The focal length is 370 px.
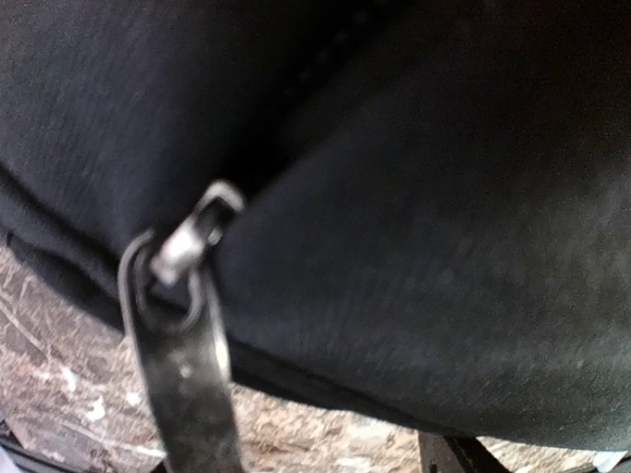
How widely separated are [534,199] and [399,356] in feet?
0.142

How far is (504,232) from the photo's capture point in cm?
6.8

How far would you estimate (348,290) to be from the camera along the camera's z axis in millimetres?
73

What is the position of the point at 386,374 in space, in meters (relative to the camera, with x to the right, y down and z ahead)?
(0.016, 0.031, 0.078)

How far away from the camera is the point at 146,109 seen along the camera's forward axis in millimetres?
72

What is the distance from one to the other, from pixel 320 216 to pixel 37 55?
83 mm

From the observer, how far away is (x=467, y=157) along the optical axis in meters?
0.068

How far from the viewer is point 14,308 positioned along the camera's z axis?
0.153m

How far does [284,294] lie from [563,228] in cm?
6.1

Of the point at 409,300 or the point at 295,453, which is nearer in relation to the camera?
the point at 409,300

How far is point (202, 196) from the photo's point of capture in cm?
8.0

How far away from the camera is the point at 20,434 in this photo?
20.8 cm

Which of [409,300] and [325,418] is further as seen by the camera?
[325,418]

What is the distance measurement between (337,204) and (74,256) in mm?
72

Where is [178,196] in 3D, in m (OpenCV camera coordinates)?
(-0.030, -0.009, 0.079)

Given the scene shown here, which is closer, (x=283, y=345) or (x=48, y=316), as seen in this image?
(x=283, y=345)

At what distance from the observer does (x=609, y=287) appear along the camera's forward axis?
67 mm

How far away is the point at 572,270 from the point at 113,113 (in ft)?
0.353

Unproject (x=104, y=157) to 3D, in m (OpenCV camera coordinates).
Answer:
(-0.049, -0.018, 0.077)

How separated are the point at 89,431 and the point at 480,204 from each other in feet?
0.805

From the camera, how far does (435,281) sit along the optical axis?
0.232ft
